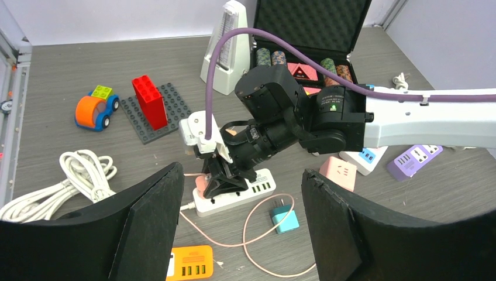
Compute the real length of the toy car. I need it in inches.
3.9
Compare the depth of the case and the toy car. Which is farther?
case
